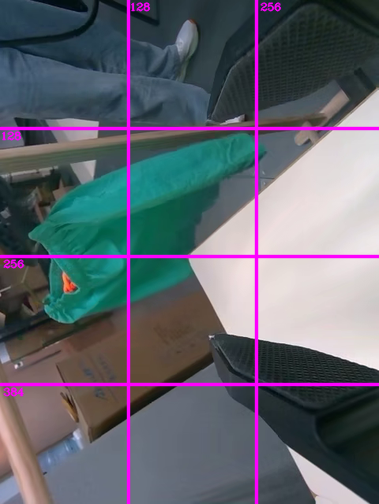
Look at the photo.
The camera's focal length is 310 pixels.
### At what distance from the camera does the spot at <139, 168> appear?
38.9 centimetres

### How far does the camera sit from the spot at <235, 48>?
7.4 centimetres

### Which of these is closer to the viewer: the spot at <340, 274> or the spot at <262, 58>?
the spot at <262, 58>

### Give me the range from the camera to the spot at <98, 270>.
46.3 centimetres

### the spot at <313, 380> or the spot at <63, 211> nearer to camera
the spot at <313, 380>

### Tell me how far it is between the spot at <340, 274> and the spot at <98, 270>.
32.6 centimetres

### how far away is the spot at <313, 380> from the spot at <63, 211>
35.5 centimetres

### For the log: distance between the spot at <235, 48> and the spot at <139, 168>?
32.8 centimetres

